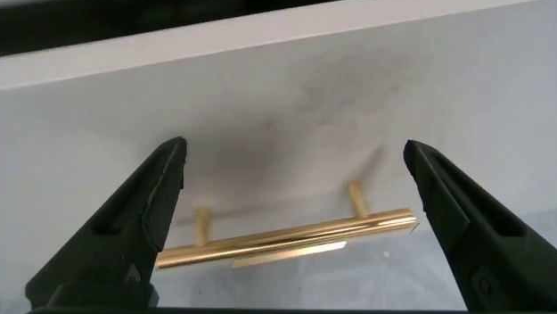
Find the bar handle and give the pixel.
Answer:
[285, 240]

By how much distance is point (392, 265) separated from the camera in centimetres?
59.1

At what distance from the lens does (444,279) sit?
1.871ft

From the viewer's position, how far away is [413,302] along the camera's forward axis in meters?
0.545

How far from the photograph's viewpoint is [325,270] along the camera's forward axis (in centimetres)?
59.6

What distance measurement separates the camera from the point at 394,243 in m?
0.611

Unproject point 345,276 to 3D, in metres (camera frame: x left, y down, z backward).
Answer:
(-0.134, 0.239, -0.588)

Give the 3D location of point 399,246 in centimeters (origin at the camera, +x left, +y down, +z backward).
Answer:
(-25.2, 18.7, -60.9)

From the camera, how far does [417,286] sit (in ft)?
1.860

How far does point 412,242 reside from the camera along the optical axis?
0.612 m

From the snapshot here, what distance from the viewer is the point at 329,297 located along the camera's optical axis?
569mm
